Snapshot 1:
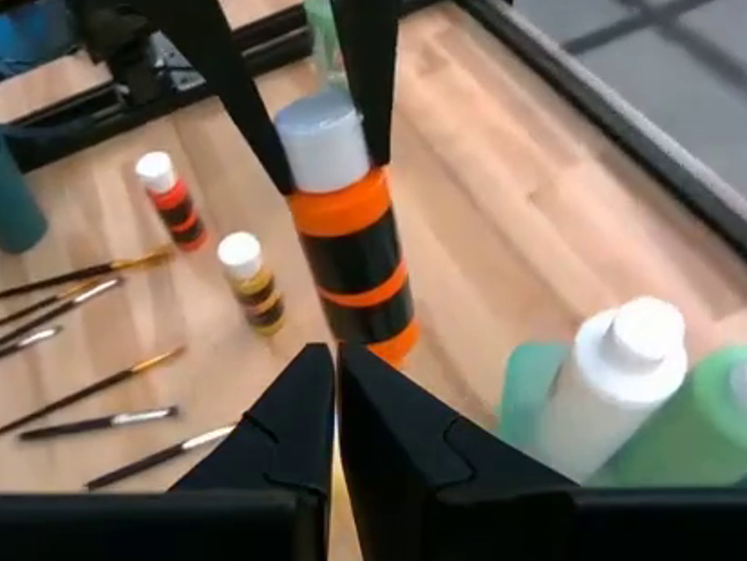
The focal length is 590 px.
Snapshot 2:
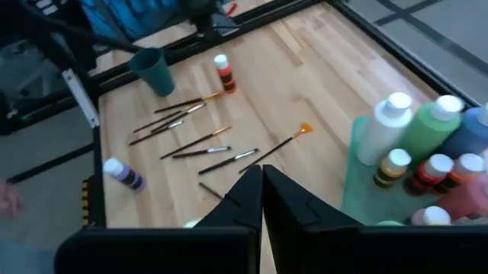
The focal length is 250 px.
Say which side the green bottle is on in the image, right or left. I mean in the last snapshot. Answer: Right
